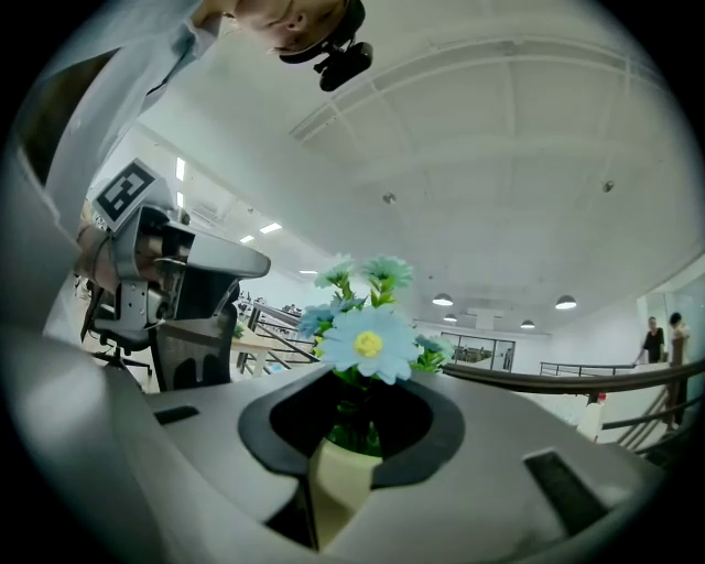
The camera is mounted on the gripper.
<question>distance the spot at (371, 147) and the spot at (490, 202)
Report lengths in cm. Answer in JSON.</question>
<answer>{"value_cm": 220}</answer>
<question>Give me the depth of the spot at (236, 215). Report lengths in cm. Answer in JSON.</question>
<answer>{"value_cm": 474}</answer>
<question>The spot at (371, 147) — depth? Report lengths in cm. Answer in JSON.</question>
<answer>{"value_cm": 207}</answer>
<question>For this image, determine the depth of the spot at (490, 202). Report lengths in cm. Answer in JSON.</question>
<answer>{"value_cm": 224}</answer>
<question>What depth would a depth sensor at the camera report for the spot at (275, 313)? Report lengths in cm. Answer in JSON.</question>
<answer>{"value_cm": 157}</answer>
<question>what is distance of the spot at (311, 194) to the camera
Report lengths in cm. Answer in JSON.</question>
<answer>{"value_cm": 241}</answer>
